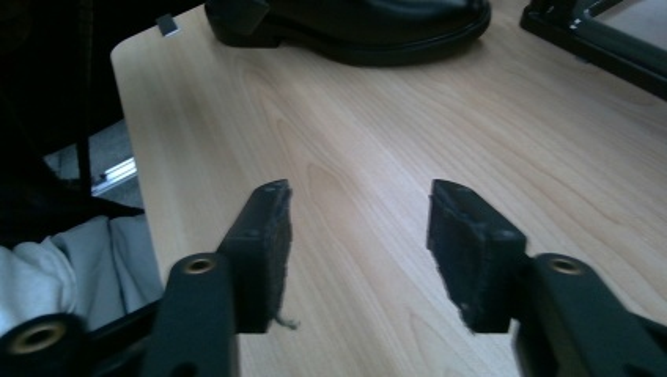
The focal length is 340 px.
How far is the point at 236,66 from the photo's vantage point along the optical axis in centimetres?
34.7

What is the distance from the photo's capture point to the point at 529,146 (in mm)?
233

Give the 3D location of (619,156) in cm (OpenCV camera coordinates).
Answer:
(18.3, -2.0, 21.7)

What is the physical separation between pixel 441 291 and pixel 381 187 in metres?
0.079

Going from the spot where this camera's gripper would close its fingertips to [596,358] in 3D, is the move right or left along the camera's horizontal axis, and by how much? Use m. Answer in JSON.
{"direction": "right", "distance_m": 0.028}

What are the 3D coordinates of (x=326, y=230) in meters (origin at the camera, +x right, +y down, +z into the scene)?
(-0.004, 0.028, 0.226)

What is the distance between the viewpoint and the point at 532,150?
0.231 m

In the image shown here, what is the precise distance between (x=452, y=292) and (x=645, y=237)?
17.5cm

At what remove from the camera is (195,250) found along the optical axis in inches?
9.29

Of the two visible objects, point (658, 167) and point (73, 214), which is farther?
point (73, 214)

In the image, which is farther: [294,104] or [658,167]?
[294,104]

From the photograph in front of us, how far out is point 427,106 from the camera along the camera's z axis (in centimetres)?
27.0

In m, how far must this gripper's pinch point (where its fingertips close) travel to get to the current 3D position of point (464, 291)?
0.043

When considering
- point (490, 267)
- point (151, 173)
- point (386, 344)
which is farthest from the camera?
point (151, 173)

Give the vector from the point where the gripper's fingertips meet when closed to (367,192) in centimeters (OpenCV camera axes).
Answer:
(1.5, -0.4, 12.4)

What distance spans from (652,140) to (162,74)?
1.393ft

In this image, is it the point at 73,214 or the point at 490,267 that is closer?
the point at 490,267

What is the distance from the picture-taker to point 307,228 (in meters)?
0.230

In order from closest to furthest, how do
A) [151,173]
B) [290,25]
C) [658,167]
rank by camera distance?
[658,167] < [151,173] < [290,25]

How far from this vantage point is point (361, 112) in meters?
0.280

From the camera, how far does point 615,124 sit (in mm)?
230

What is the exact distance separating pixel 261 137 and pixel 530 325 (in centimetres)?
24.9

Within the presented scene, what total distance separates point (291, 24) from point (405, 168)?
0.190 metres

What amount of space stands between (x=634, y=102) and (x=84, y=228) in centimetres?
43.4

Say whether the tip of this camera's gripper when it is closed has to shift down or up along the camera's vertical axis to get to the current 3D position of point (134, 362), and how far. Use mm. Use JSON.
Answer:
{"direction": "down", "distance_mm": 24}

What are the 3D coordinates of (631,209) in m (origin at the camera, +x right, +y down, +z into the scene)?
(0.174, 0.013, 0.197)

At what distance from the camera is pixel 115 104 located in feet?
3.723
